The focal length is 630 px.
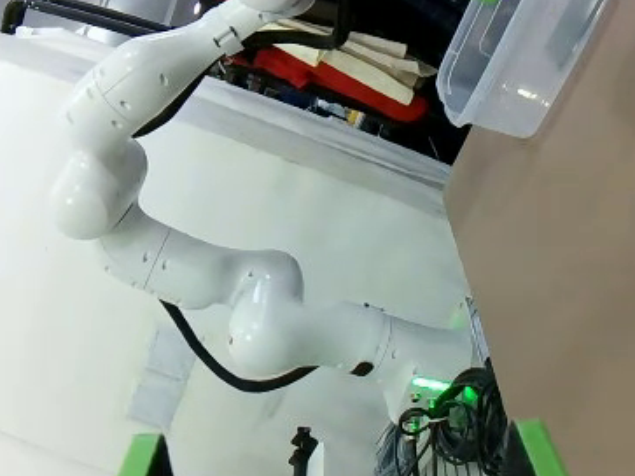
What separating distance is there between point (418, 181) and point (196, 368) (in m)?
1.094

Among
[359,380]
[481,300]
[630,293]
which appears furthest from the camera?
[359,380]

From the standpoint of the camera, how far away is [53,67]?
1.927 meters

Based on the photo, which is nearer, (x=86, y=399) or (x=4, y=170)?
(x=4, y=170)

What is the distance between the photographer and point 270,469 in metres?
2.581

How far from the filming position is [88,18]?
6.788 ft

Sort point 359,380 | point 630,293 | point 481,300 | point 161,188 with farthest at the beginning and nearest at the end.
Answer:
point 359,380, point 161,188, point 481,300, point 630,293

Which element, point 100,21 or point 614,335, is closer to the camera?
point 614,335

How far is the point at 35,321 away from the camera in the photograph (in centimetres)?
232.0

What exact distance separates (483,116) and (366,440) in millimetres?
1957

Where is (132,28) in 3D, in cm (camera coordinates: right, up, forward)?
(-66.0, 74.7, 210.6)

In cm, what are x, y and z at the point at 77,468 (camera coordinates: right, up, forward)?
(-114.5, -108.2, 272.0)

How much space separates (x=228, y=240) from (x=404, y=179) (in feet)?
2.097

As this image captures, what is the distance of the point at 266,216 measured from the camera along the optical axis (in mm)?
2054

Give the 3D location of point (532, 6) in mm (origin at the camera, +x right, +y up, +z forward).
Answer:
(235, 256, 636)

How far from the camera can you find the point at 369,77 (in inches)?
78.72

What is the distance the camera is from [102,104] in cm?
74.8

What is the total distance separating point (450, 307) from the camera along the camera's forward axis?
217.7 centimetres

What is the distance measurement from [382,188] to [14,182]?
4.171 ft

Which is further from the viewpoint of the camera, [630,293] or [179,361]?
[179,361]

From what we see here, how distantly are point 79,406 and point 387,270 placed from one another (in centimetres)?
147.0

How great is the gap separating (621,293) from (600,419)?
0.106 m

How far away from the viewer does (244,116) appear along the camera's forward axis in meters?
2.114
